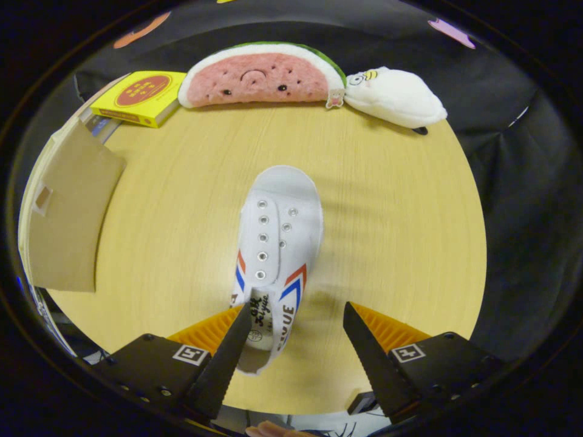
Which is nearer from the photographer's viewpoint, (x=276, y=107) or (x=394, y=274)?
(x=394, y=274)

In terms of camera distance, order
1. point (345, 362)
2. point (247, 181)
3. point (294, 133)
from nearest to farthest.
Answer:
point (345, 362)
point (247, 181)
point (294, 133)

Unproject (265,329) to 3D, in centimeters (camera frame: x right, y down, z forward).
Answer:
(-2.5, 11.4, 14.8)

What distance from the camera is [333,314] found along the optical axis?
0.592 feet

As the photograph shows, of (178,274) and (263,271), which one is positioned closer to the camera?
(263,271)

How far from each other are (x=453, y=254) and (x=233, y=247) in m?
0.301

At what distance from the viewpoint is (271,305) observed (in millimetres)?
158

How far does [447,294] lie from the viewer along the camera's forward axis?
18.4cm

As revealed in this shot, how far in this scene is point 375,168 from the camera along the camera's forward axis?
10.12 inches

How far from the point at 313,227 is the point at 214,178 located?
156 mm

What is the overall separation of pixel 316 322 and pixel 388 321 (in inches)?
3.90

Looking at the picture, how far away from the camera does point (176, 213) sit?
0.736ft

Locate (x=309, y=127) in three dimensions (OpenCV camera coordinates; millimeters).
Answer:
(27, -171, 285)

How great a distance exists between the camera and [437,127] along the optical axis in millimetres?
320

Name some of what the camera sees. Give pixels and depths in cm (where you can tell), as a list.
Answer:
- box [65, 230]
- watermelon plush [262, 76]
- yellow book [141, 98]
- shoe [277, 243]: 17.4 cm
- desk [393, 243]: 21.3 cm
- white plush [396, 98]: 21.9 cm

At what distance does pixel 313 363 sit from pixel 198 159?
34.5 cm

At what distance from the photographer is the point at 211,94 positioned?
24.5 cm

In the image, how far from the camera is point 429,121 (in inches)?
9.21
